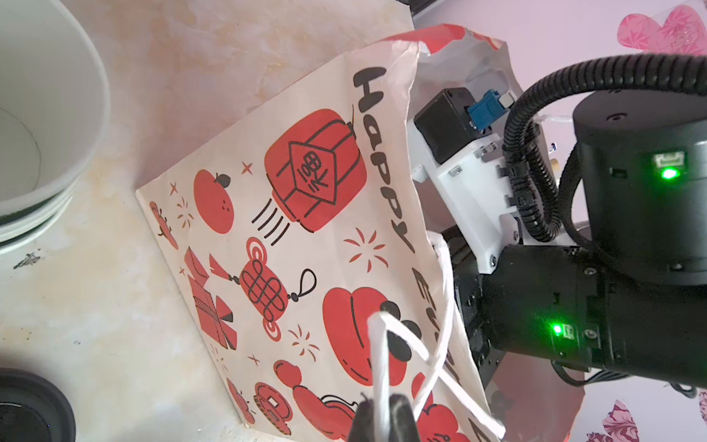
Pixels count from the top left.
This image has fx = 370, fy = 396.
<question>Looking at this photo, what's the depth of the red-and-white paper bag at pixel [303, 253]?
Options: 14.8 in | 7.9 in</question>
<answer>7.9 in</answer>
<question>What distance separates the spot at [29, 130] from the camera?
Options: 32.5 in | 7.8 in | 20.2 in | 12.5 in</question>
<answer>7.8 in</answer>
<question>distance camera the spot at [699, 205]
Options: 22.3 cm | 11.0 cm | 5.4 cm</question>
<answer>11.0 cm</answer>
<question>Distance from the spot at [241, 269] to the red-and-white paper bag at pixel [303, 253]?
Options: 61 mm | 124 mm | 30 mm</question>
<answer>61 mm</answer>
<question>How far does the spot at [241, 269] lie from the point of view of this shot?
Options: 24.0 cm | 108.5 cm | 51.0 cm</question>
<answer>24.0 cm</answer>
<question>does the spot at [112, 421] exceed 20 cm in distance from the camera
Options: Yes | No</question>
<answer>Yes</answer>
